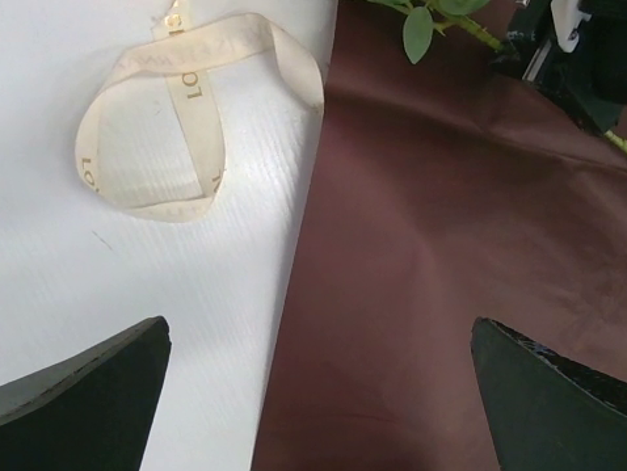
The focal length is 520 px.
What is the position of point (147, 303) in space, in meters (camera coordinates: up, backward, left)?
(-0.044, -0.326, 0.105)

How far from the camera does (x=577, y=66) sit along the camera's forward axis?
258 millimetres

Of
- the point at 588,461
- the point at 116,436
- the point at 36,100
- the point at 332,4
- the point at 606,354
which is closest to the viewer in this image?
the point at 588,461

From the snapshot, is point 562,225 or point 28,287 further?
point 562,225

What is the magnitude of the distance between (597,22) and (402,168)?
14.4cm

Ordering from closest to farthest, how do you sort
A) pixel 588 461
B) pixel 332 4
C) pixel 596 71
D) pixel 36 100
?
1. pixel 588 461
2. pixel 596 71
3. pixel 36 100
4. pixel 332 4

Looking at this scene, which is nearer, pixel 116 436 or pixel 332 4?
pixel 116 436

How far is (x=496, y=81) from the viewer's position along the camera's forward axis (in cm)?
36.6

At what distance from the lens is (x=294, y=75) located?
33.4 centimetres

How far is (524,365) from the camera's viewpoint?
0.109m

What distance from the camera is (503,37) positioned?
362 mm

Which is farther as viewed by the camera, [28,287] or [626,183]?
[626,183]

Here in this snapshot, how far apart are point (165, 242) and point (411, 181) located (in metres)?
0.169

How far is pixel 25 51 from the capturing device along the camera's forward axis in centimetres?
29.8

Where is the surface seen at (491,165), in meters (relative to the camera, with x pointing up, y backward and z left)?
(0.050, -0.374, -0.129)

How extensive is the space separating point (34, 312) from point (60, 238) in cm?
4.8

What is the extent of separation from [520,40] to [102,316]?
283 mm

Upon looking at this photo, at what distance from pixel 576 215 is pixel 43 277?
0.379 meters

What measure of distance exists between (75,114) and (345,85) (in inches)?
6.52

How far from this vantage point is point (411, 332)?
0.372 meters

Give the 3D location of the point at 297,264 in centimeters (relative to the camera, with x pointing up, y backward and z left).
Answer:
(-2.0, -34.7, 1.1)

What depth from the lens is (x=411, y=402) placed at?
0.377 m

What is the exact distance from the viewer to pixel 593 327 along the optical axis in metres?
0.410
